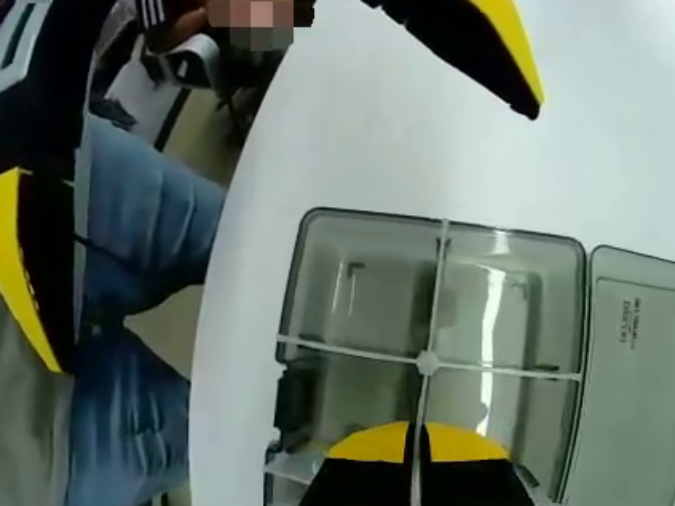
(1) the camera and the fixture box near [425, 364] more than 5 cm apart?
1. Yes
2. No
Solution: 1
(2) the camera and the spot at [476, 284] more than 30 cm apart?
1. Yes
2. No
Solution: 2
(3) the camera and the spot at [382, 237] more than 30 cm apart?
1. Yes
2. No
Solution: 2
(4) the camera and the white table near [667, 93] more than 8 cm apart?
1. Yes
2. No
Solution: 1
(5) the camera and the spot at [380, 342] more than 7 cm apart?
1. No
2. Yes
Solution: 2
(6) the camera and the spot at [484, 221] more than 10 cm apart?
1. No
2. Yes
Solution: 2
